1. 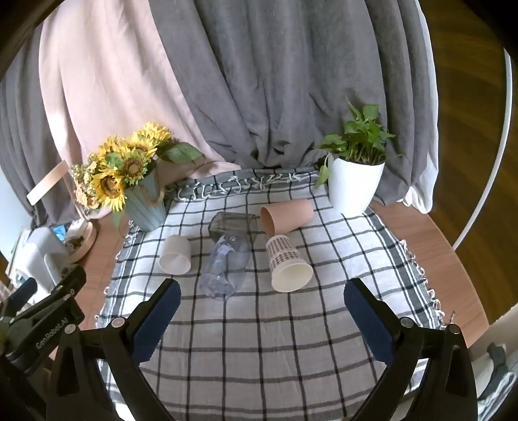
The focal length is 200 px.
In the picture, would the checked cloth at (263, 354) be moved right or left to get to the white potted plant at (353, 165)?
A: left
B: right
B
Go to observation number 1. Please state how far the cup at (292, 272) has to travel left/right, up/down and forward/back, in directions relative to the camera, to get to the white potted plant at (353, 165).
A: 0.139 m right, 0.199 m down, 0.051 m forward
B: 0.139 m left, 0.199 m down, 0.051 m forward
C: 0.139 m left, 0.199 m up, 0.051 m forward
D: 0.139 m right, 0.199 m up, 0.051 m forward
D
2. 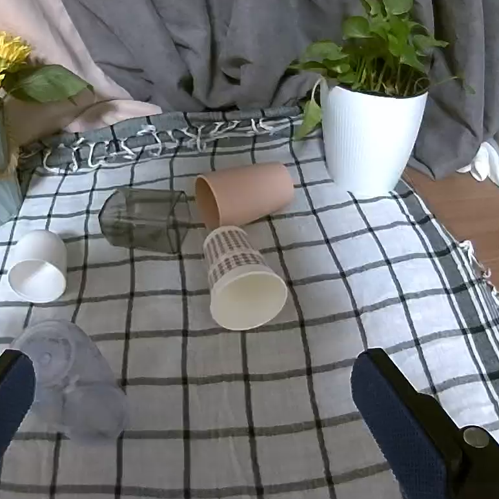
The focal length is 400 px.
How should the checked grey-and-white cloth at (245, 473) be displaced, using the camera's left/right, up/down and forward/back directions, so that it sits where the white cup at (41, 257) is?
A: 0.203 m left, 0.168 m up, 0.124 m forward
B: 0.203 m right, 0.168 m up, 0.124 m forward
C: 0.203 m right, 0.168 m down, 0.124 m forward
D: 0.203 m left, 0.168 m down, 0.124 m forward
A
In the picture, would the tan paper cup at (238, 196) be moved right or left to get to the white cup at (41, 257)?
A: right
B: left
B
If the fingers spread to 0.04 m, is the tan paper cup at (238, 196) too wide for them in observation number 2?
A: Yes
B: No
A
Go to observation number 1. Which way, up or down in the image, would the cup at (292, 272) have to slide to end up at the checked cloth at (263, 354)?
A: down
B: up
A
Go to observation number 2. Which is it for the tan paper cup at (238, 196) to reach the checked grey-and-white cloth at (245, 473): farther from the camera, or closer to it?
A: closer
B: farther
A
